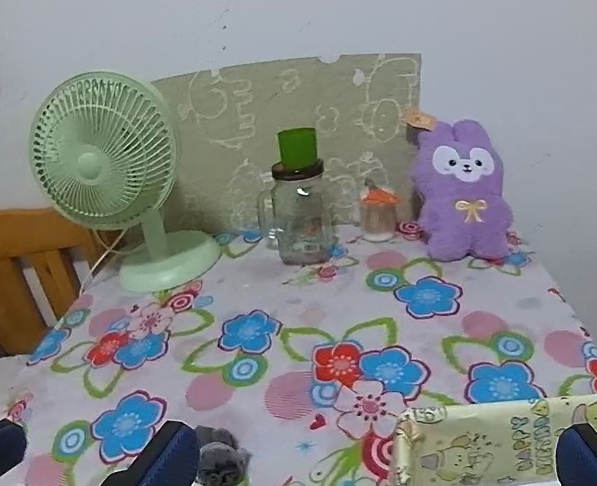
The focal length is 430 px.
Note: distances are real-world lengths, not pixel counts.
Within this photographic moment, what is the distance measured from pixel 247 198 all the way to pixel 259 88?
18.8 cm

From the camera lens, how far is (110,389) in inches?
16.90

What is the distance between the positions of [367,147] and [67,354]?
53.5 cm

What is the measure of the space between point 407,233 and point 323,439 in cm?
40.8

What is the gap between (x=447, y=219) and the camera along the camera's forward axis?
56.5 centimetres

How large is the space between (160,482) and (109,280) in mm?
644

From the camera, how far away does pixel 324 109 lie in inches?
26.00

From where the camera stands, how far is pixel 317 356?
0.434 metres

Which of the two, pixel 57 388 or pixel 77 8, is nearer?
pixel 57 388

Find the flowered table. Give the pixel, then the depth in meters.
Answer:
[311, 314], 0.506 meters

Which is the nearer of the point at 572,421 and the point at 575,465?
the point at 575,465

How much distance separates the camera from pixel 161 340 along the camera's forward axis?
0.497 metres

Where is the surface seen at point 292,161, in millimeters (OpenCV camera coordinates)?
(-10, -108, 566)

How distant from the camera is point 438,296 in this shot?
50.5 cm

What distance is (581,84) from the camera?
1.879 feet

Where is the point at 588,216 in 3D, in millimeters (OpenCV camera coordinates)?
(525, -65, 666)

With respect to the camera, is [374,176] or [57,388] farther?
[374,176]

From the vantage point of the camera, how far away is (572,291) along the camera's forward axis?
0.734m
